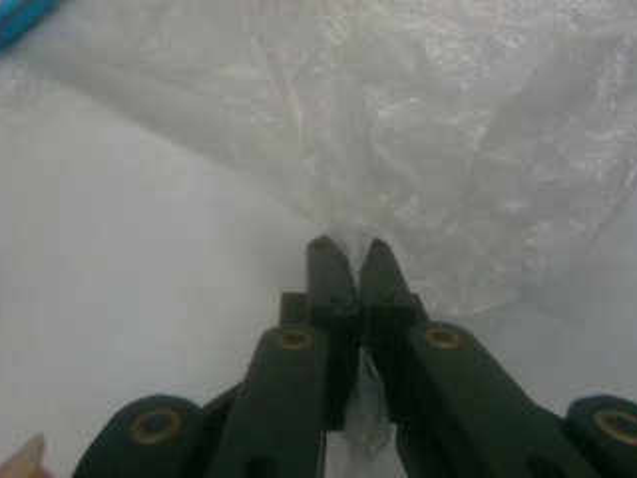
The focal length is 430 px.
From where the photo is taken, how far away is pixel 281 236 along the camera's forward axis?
150 mm

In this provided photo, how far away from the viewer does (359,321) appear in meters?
0.081

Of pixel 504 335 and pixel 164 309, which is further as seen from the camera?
pixel 164 309

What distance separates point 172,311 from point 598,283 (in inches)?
5.42

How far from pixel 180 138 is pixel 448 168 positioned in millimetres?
102

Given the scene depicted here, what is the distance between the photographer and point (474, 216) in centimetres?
12.1

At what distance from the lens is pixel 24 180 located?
0.166m

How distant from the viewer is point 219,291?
0.478ft

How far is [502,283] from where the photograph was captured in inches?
4.72

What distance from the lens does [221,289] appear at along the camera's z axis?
5.74 inches

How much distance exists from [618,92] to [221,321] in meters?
0.134

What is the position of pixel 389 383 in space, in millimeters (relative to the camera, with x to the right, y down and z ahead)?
(13, 26, 78)

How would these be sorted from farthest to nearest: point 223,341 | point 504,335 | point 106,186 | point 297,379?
point 106,186 > point 223,341 > point 504,335 > point 297,379

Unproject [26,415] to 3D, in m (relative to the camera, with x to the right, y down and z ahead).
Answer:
(-0.094, 0.057, 0.135)

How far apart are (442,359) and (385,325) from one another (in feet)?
0.051

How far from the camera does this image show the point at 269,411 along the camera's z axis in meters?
0.055

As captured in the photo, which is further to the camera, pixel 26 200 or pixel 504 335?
pixel 26 200

